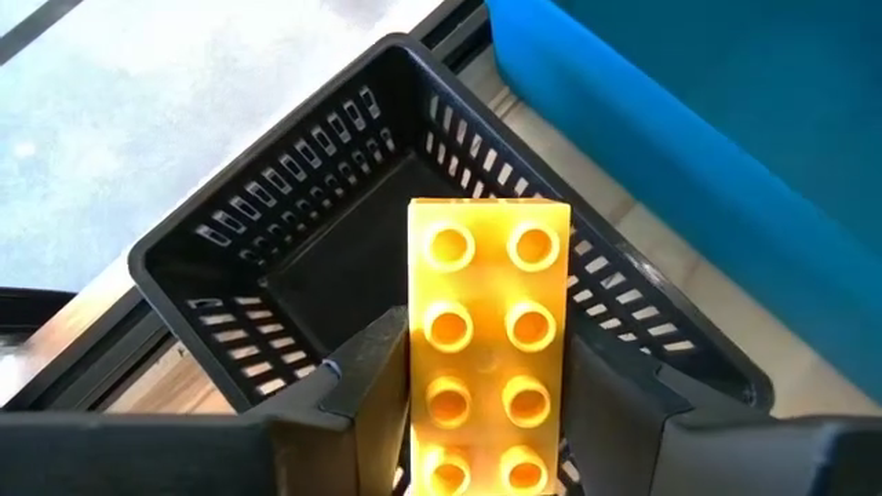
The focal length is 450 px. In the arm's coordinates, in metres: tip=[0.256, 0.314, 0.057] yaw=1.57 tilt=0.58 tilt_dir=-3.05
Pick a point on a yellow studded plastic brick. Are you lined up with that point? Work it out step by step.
Yellow studded plastic brick: at (491, 343)
Spot straight below the gripper: (485, 330)
Error right in the image ≈ 0.001 m
Error up in the image ≈ -0.004 m
Image right, in the arm's axes = (cos(yaw), sin(yaw)) = (cos(1.57), sin(1.57)) = (0.001, 1.000)
Image up, in the arm's axes = (-sin(yaw), cos(yaw)) = (-1.000, 0.001)
Move = error right × image right + error up × image up = 0.001 × (0.001, 1.000) + (-0.004) × (-1.000, 0.001) = (0.004, 0.001) m
New position = tip + move = (0.256, 0.314) + (0.004, 0.001) = (0.260, 0.315) m
Length of the move = √(0.004² + 0.001²) = 0.004 m
Lined up (within 0.02 m)? 0.004 < 0.02, so yes
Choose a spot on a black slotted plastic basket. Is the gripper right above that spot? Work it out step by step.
Black slotted plastic basket: at (276, 262)
Spot straight below the gripper: (485, 330)
Error right in the image ≈ -0.080 m
Error up in the image ≈ 0.030 m
Image right, in the arm's axes = (cos(yaw), sin(yaw)) = (cos(1.57), sin(1.57)) = (0.001, 1.000)
Image up, in the arm's axes = (-sin(yaw), cos(yaw)) = (-1.000, 0.001)
Move = error right × image right + error up × image up = -0.080 × (0.001, 1.000) + 0.030 × (-1.000, 0.001) = (-0.030, -0.080) m
New position = tip + move = (0.256, 0.314) + (-0.030, -0.080) = (0.226, 0.234) m
Length of the move = √((-0.030)² + (-0.080)²) = 0.085 m
Lined up (within 0.02 m)? 0.085 ≥ 0.02, so no
